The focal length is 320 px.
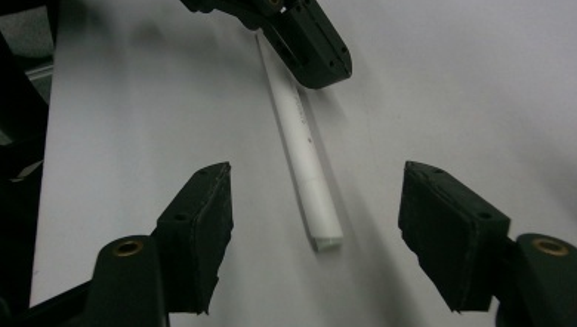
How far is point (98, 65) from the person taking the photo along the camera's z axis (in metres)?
0.201

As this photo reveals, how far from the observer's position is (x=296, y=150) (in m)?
0.155

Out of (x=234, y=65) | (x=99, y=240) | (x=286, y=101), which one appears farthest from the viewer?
(x=234, y=65)

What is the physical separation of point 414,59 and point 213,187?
14.7 cm

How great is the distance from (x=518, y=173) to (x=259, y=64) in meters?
0.142

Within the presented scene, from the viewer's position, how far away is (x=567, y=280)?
55 mm

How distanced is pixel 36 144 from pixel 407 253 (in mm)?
369

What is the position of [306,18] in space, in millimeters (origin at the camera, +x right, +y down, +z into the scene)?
(8, -63, 139)

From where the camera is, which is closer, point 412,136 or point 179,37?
point 412,136

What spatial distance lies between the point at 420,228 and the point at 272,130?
9.6 centimetres

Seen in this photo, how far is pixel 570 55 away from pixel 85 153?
26.3cm

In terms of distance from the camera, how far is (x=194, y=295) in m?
0.069

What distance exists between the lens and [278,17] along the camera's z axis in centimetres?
14.0

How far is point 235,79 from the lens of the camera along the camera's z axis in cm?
18.5

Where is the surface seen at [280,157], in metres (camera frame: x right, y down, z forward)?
(-0.004, -0.003, 0.156)

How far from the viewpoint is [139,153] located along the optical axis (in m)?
0.164

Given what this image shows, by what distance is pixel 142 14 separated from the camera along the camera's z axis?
0.737ft

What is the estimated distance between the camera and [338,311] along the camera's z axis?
0.120 meters

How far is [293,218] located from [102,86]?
5.62 inches

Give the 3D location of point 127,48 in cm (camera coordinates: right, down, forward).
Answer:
(-10.4, -7.5, 20.7)

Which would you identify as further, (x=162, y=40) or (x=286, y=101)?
(x=162, y=40)

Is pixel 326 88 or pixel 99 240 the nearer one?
pixel 99 240

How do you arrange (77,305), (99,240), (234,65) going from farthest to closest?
(234,65) > (99,240) > (77,305)
